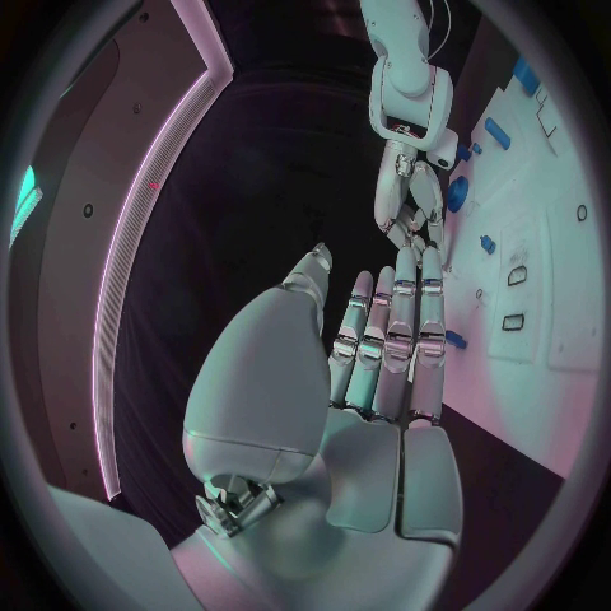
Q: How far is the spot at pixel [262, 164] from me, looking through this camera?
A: roughly 688 mm
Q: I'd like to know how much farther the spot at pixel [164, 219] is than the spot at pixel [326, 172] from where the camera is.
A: roughly 136 mm
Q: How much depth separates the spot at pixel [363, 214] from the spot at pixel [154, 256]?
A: roughly 151 mm
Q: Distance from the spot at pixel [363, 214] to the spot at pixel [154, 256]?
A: roughly 1099 mm
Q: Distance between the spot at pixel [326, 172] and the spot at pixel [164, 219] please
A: roughly 941 mm
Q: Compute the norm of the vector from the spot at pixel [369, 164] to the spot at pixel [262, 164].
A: roughly 479 mm
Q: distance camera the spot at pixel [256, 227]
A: roughly 651 mm
